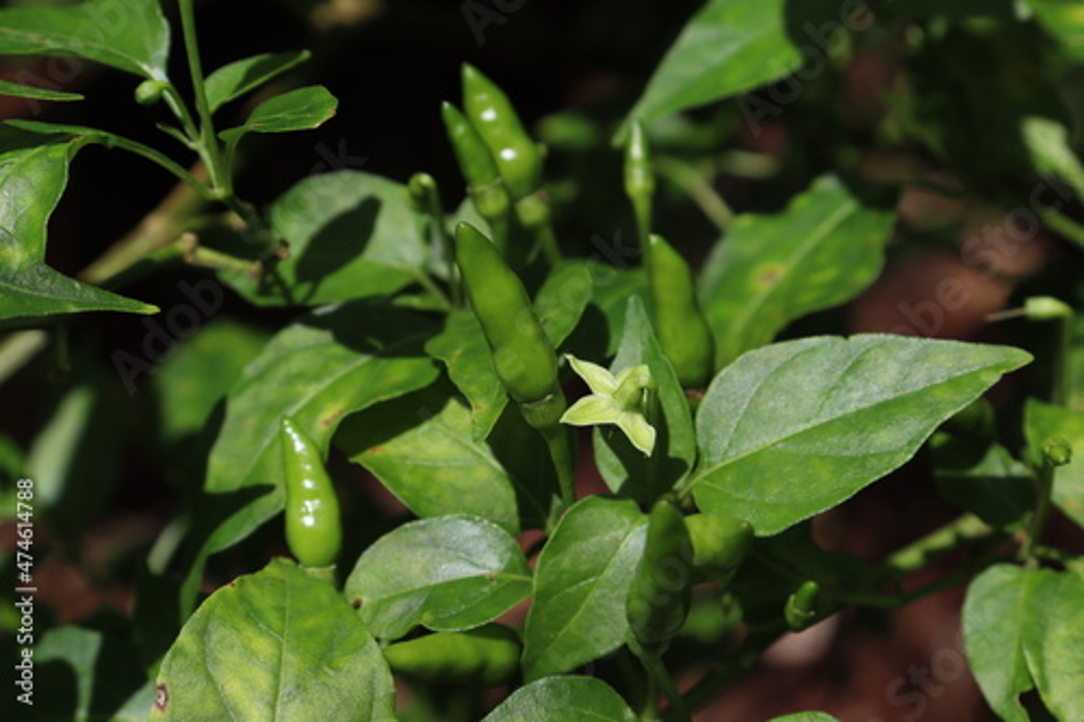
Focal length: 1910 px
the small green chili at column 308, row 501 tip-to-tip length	2.2 centimeters
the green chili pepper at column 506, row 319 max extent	2.9 centimeters
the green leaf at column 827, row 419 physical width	2.2 centimeters
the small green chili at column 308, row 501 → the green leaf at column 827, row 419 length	7.7 centimeters
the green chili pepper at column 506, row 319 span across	0.8 centimeters
